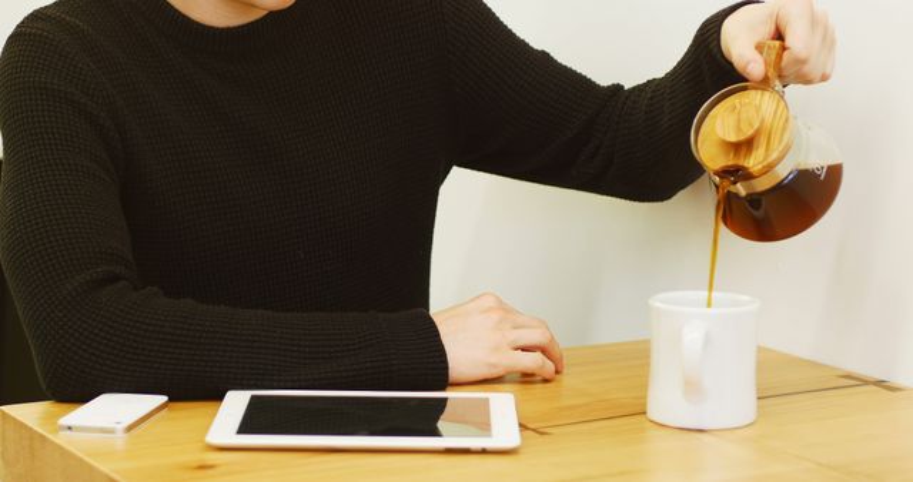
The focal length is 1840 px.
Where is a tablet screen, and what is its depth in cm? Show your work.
Pixel: (367, 415)
Opposite edges: (244, 415), (490, 418)
Apparent span = sqrt((490 - 244)^2 + (418 - 415)^2) = 246 px
Actual span: about 19.3 cm
Distance = focal length * actual span / apparent span = 1840 * 19.3 / 246 = 144.4 cm
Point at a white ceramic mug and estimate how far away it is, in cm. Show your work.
Pixel: (702, 360)
Opposite edges: (702, 428), (704, 291)
Apparent span = sqrt((704 - 702)^2 + (428 - 291)^2) = 137 px
Actual span: about 10.9 cm
Distance = focal length * actual span / apparent span = 1840 * 10.9 / 137 = 146.4 cm
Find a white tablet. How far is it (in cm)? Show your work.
Pixel: (365, 419)
Opposite edges: (214, 419), (517, 422)
Apparent span = sqrt((517 - 214)^2 + (422 - 419)^2) = 303 px
Actual span: about 23.6 cm
Distance = focal length * actual span / apparent span = 1840 * 23.6 / 303 = 143.3 cm
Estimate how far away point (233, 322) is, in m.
1.570
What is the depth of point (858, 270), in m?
1.719
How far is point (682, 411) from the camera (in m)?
1.468
